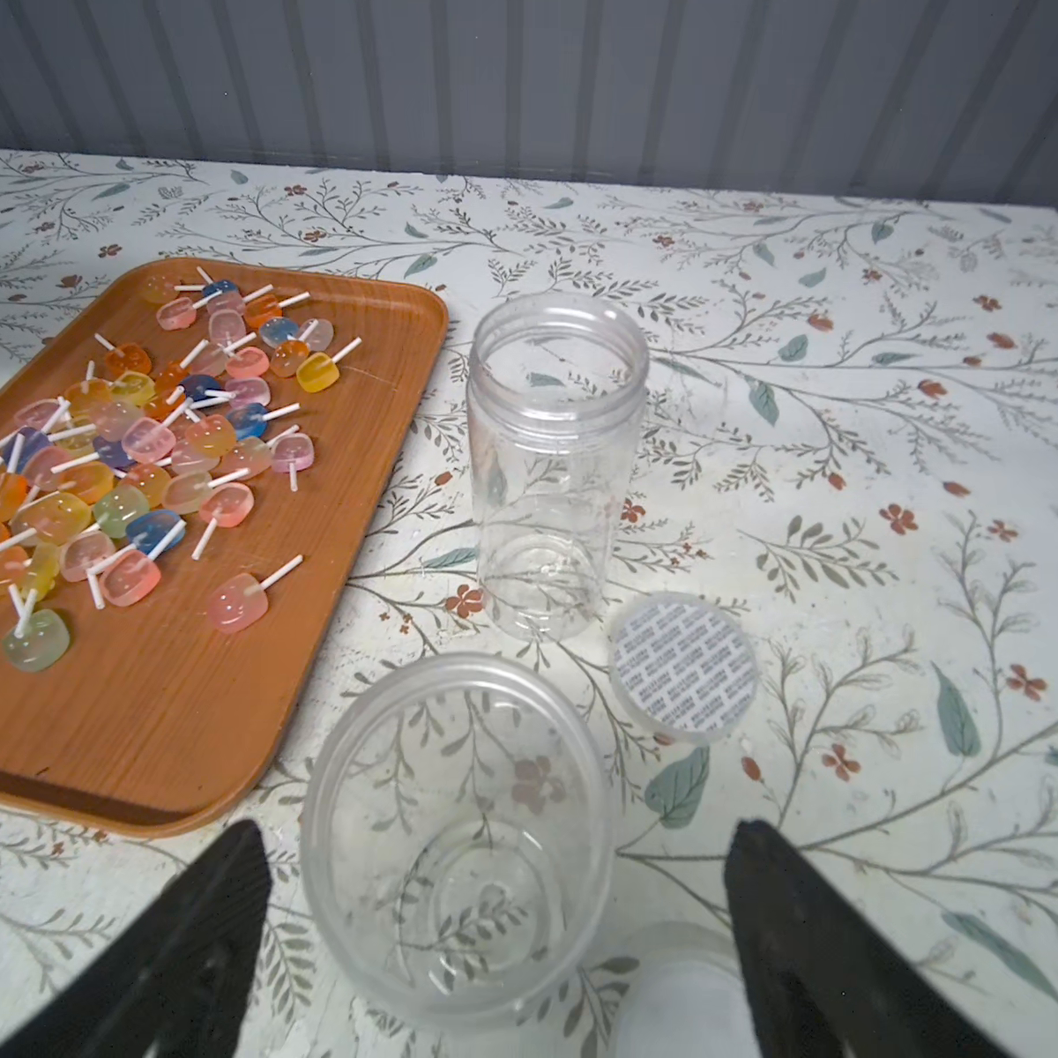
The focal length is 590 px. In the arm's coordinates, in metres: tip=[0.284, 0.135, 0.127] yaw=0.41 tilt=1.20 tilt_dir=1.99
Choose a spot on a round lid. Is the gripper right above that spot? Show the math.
Round lid: pixel (685, 664)
Spot straight below the gripper: (508, 964)
Gap right in the image ≈ 0.066 m
Gap up in the image ≈ 0.087 m
Image right, in the arm's axes = (cos(yaw), sin(yaw)) = (cos(0.41), sin(0.41)) = (0.917, 0.399)
Image up, in the arm's axes = (-sin(yaw), cos(yaw)) = (-0.399, 0.917)
Move = gap right · image right + gap up · image up = 0.066 · (0.917, 0.399) + 0.087 · (-0.399, 0.917) = (0.026, 0.106) m
Goal = tip + move = (0.284, 0.135) + (0.026, 0.106) = (0.310, 0.241) m
Length of the move = √(0.026² + 0.106²) = 0.109 m
Lined up (within 0.02 m)? 0.109 ≥ 0.02, so no
